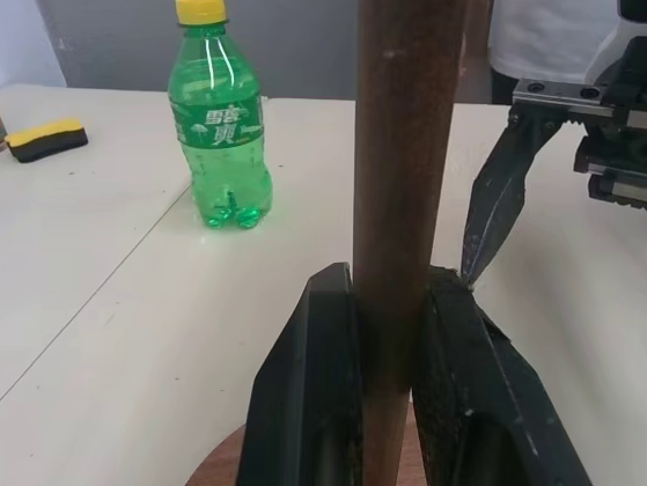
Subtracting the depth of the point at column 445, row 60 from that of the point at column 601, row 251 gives 247 mm.
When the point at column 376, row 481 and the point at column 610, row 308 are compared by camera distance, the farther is the point at column 610, row 308.
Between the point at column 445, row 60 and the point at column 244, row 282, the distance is 260 mm.
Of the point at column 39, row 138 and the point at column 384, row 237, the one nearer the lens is the point at column 384, row 237.
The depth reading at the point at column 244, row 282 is 305 mm.
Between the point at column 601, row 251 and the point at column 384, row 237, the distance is 298 mm.
